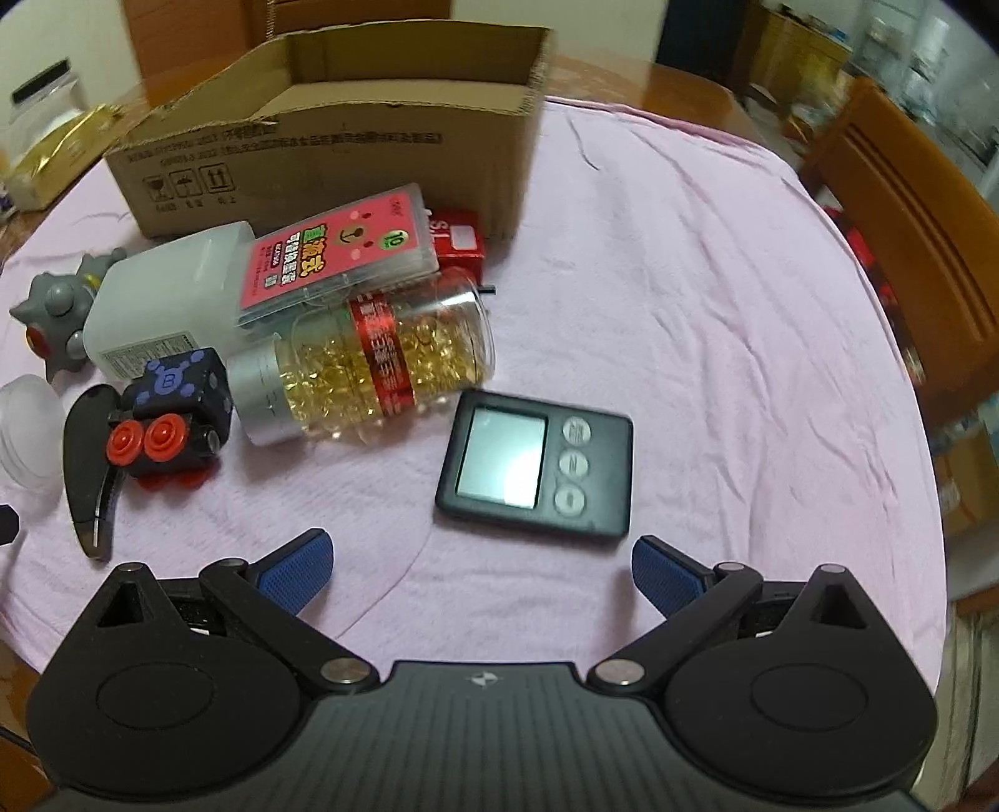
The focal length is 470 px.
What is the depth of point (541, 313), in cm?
20.8
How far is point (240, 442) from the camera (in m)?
0.17
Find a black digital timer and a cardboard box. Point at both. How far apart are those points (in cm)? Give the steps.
Black digital timer: pixel (553, 466), depth ≈ 16.4 cm
Cardboard box: pixel (320, 119), depth ≈ 16.4 cm
Gap across the image ≈ 18.0 cm
Depth gap = 16.4 - 16.4 = 0.0 cm
Straight-line distance = √(gap across the image² + depth gap²) = √(18.0² + 0.0²) = 18.0 cm
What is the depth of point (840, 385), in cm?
19.6
